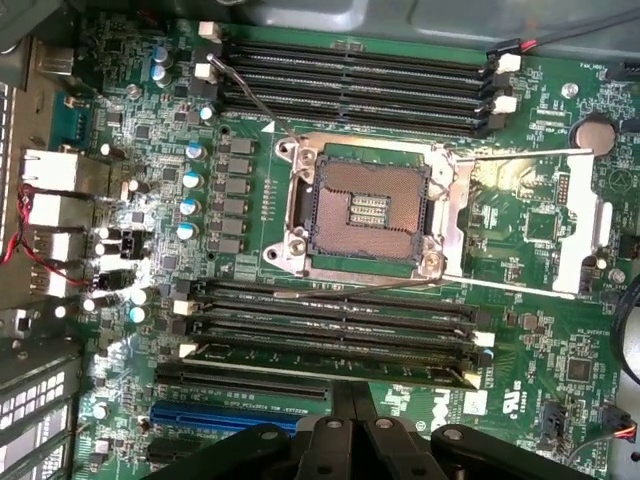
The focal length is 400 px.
the spot at pixel column 207, row 231 depth (from camera) (inches): 8
the CPU socket near column 365, row 210 depth (from camera) (inches): 8
the ram near column 330, row 361 depth (from camera) (inches): 8
